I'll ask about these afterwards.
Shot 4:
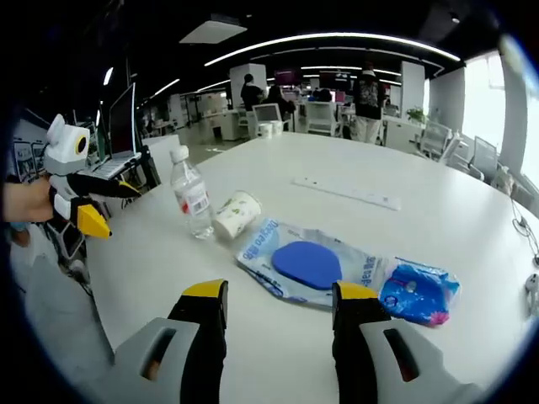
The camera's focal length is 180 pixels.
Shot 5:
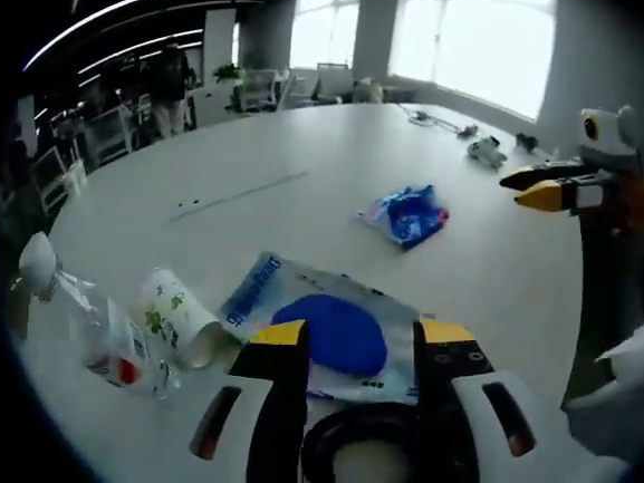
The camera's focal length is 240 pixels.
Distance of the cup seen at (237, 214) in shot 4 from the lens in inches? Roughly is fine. approximately 12in
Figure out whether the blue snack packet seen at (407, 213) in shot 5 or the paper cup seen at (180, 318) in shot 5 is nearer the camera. the paper cup
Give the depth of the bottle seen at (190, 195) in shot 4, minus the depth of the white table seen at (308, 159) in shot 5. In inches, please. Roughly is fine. -10in
